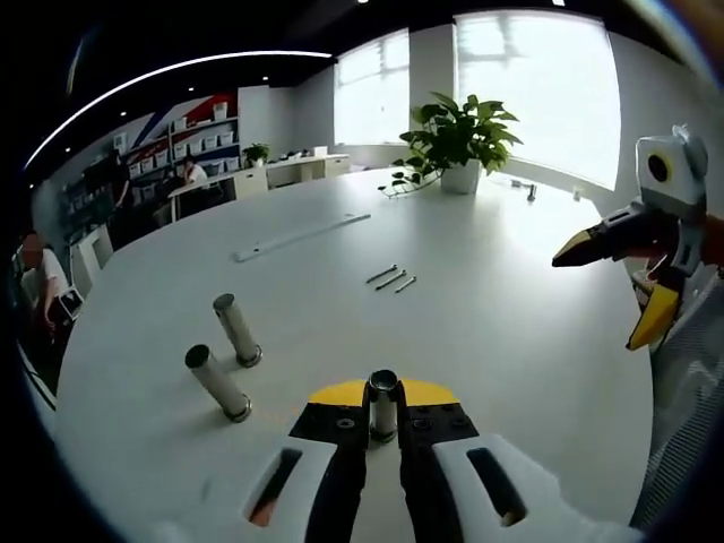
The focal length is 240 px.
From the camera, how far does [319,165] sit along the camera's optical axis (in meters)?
3.162

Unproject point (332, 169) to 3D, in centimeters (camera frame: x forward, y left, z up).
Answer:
(315.1, 65.2, 152.6)

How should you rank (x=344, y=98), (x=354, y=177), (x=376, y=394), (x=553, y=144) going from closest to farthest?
(x=376, y=394) → (x=354, y=177) → (x=553, y=144) → (x=344, y=98)

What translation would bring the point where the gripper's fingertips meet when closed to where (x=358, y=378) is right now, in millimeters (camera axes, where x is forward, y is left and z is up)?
(61, 19, -22)

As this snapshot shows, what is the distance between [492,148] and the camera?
2.098 feet

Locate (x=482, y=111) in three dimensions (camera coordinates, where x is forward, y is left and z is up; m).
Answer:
(0.585, -0.338, 0.530)

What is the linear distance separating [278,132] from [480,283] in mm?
5822

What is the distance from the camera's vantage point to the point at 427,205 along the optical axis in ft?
1.990

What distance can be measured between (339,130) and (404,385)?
4.584 metres

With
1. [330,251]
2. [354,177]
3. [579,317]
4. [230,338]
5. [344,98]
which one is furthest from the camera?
[344,98]

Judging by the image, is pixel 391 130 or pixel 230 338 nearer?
pixel 230 338

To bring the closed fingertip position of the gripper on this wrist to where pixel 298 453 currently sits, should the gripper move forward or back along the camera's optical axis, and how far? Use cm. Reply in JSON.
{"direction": "back", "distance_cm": 6.4}

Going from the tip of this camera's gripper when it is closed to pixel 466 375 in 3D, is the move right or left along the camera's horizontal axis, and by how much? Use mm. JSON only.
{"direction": "right", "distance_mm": 70}

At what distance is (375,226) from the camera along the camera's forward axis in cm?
46.0

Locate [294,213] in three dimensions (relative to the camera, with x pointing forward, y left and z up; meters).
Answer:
(0.560, 0.207, 0.156)

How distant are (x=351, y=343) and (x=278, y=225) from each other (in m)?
0.379

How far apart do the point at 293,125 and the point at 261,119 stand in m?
0.831

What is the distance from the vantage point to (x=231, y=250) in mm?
385

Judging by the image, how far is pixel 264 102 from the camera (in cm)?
389.8

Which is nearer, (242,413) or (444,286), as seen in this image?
(242,413)

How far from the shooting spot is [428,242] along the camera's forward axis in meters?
0.397

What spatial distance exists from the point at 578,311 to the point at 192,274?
580mm

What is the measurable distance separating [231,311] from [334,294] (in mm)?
133

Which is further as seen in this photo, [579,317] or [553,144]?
[553,144]

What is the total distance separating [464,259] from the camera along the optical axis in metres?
0.345

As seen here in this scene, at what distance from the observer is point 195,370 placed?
0.102m

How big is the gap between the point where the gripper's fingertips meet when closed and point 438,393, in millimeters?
33
